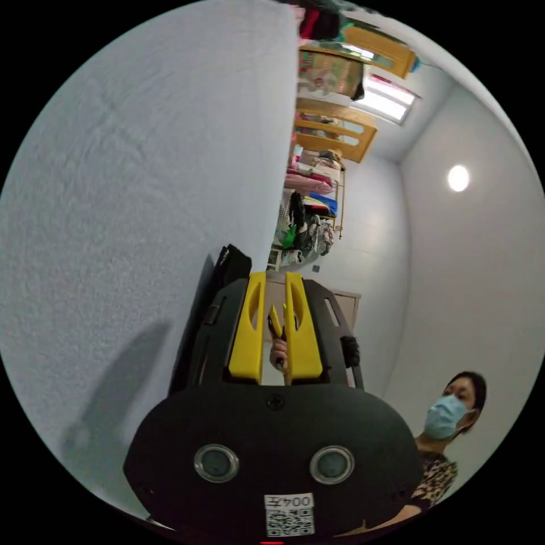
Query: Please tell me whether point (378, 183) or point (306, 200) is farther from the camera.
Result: point (378, 183)
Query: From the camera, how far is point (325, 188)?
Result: 2.25 metres
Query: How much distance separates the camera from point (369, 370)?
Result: 2.38 metres
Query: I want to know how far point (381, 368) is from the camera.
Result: 2.36 metres
